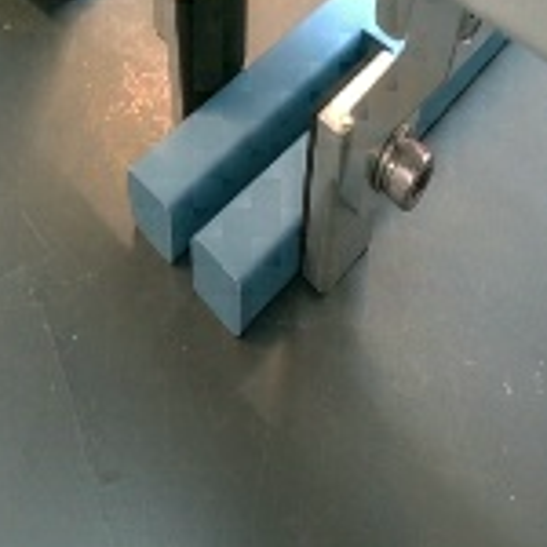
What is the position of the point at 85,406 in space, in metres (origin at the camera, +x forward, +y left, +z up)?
(0.120, 0.040, -0.021)

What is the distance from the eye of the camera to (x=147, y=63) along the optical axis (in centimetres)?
17.6

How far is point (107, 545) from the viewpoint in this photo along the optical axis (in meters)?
0.11

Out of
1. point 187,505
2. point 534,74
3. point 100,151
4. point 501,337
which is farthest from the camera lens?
point 534,74

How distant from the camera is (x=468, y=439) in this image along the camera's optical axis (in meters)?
0.12

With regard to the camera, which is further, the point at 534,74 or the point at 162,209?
the point at 534,74

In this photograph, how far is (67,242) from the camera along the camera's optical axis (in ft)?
0.46

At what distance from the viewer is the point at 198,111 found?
151 millimetres

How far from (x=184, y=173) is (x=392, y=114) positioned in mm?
51

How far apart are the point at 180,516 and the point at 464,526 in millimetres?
56

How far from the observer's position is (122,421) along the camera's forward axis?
0.389 ft

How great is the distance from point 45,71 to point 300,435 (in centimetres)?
11.7

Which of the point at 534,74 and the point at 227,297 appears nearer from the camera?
the point at 227,297

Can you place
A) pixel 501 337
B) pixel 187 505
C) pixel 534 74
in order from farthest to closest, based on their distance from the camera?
1. pixel 534 74
2. pixel 501 337
3. pixel 187 505

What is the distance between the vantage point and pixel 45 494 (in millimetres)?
110

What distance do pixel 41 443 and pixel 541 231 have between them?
0.13m

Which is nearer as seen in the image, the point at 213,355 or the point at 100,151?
the point at 213,355

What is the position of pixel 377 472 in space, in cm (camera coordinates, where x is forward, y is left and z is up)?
(11.8, -2.1, -3.1)

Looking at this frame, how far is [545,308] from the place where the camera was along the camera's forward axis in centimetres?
14.1

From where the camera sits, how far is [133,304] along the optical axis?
133 millimetres

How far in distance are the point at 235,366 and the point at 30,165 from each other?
0.07 metres

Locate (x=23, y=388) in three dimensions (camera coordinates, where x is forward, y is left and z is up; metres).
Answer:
(0.121, 0.055, -0.019)

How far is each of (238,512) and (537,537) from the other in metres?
0.06
